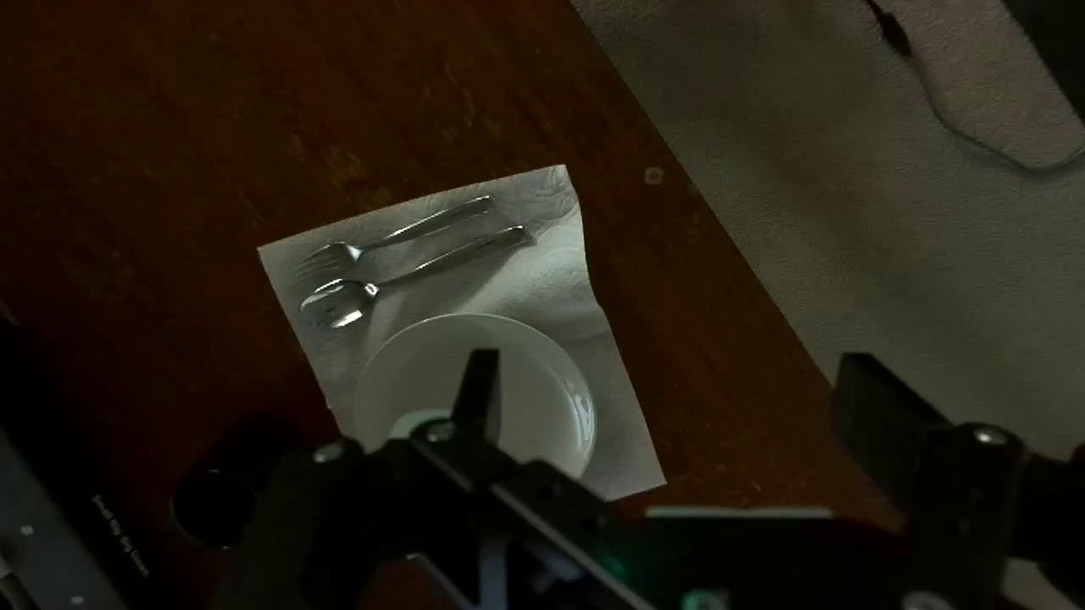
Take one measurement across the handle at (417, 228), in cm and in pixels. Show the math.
Physical size ~ 11.6 cm
Endpoints: (367, 249), (490, 200)
Size in the image = sqrt((490 - 367)**2 + (249 - 200)**2) = 132 px
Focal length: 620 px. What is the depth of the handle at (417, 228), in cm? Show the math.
Distance = focal length * physical size / size in the image = 620 * 11.6 / 132 = 54.5 cm
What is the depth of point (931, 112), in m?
1.23
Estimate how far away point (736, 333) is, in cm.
55.6
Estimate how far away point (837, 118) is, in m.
1.24
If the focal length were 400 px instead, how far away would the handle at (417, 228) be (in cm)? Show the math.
Distance = focal length * physical size / size in the image = 400 * 11.6 / 132 = 35.2 cm
